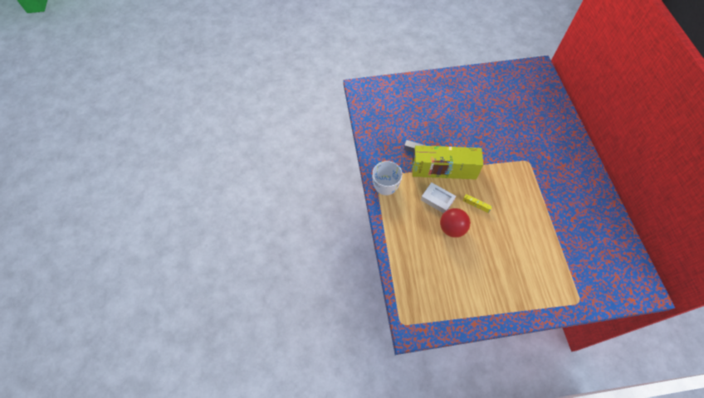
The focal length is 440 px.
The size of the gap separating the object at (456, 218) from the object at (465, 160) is 11.4 centimetres.
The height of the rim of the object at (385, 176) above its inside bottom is 5.9 centimetres.
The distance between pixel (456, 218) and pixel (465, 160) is 17.1 centimetres.
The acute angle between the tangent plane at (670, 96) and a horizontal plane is 90°.
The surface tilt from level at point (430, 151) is 0°.
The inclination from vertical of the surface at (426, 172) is 0°.
